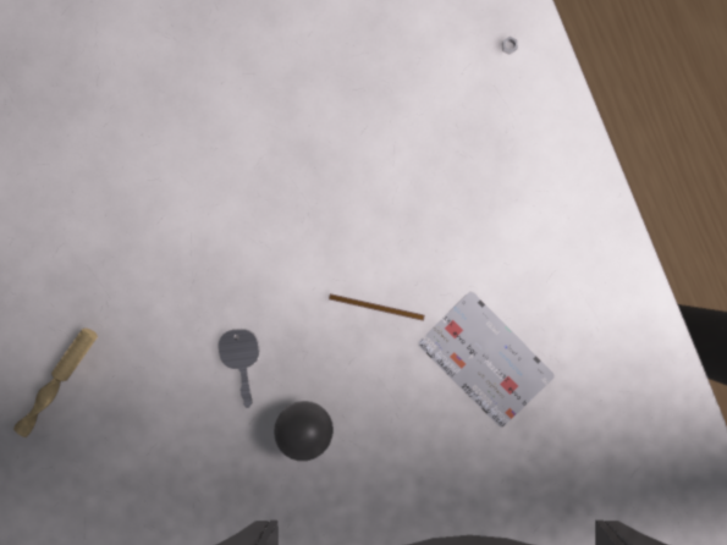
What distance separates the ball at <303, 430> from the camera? The ball at <303, 430> sits about 37 cm away.
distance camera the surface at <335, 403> Estimated at 41 cm.
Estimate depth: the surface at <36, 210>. About 41 cm.
